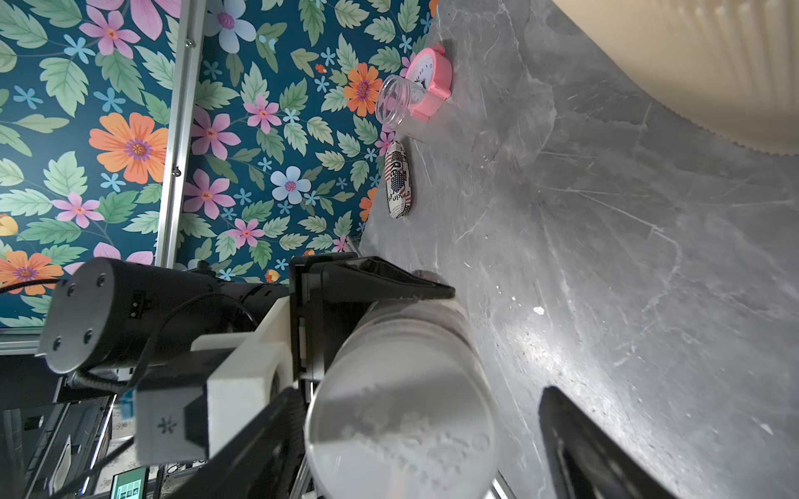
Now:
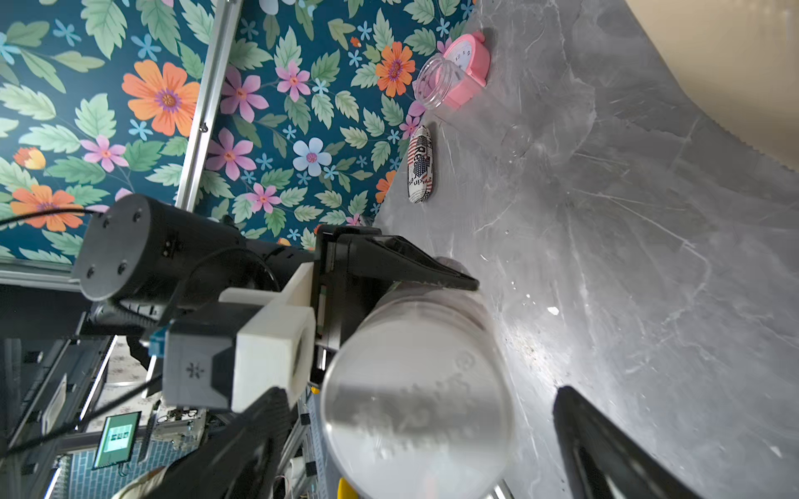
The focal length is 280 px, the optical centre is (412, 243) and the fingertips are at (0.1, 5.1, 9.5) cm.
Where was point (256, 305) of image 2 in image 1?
[228, 348]
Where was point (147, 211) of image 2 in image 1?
[110, 274]
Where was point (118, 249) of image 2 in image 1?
[83, 317]
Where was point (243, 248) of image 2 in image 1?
[217, 293]
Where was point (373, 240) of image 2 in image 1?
[346, 265]
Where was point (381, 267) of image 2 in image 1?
[355, 290]
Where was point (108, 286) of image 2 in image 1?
[75, 357]
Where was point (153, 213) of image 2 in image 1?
[116, 275]
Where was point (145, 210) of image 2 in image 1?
[108, 274]
